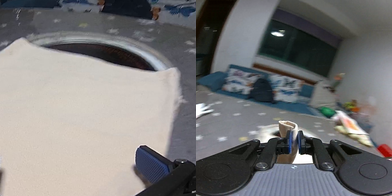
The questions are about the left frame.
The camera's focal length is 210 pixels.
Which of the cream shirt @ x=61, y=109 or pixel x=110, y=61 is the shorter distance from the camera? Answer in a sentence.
Pretty sure it's the cream shirt @ x=61, y=109.
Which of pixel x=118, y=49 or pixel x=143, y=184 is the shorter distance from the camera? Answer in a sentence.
Pretty sure it's pixel x=143, y=184.
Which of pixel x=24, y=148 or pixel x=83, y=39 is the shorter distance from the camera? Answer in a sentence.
Pretty sure it's pixel x=24, y=148.
